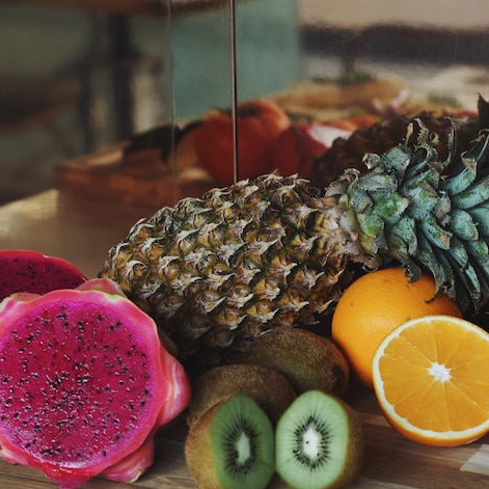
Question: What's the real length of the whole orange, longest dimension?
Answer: Approximately 0.06 meters.

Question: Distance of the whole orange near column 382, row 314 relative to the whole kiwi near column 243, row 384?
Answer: Approximately 0.10 meters.

